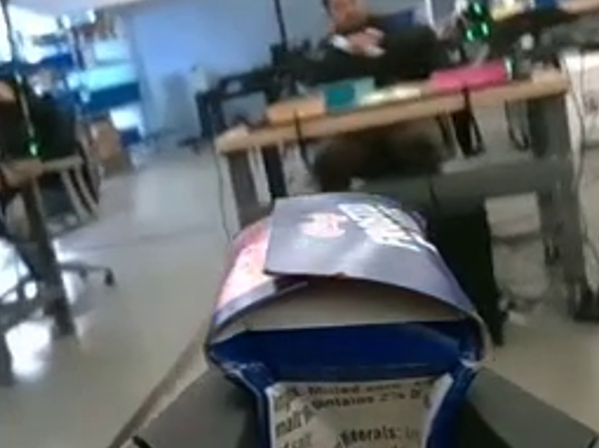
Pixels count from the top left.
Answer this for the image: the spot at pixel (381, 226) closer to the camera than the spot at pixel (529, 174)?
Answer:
Yes
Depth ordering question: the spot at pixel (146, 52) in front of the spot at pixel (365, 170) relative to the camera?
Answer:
No
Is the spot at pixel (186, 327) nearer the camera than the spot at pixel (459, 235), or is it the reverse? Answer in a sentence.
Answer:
The spot at pixel (459, 235) is the nearer one.
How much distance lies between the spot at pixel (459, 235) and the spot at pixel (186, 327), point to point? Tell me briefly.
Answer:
Best guess: 1.39 m.
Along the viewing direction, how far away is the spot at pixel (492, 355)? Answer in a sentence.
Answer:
That's 2.56 m.
